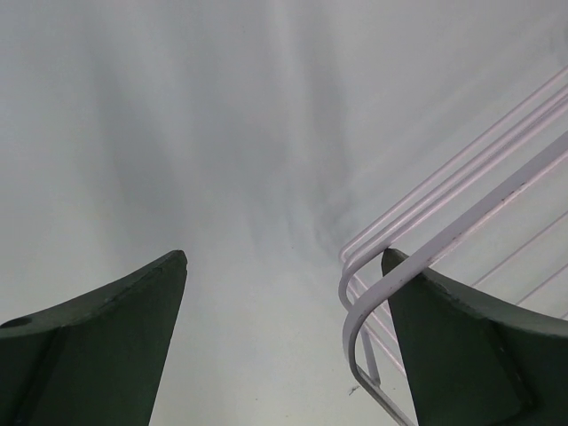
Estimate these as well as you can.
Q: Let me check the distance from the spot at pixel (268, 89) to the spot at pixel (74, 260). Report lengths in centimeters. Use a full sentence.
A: The 3D distance between the spot at pixel (268, 89) and the spot at pixel (74, 260) comes to 15.7 centimeters.
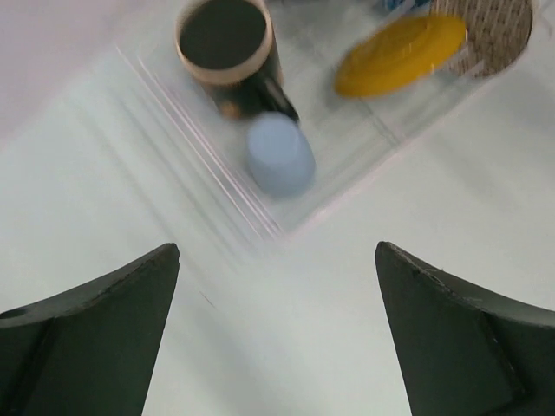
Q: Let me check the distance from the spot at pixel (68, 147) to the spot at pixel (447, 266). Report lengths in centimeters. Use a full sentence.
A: The 3D distance between the spot at pixel (68, 147) and the spot at pixel (447, 266) comes to 54.4 centimeters.
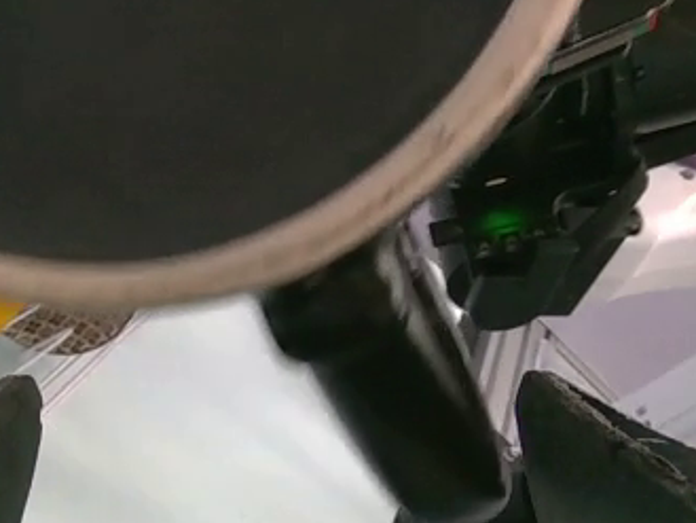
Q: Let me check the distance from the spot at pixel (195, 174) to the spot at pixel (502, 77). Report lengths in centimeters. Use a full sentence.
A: The 3D distance between the spot at pixel (195, 174) and the spot at pixel (502, 77) comes to 2.9 centimeters.
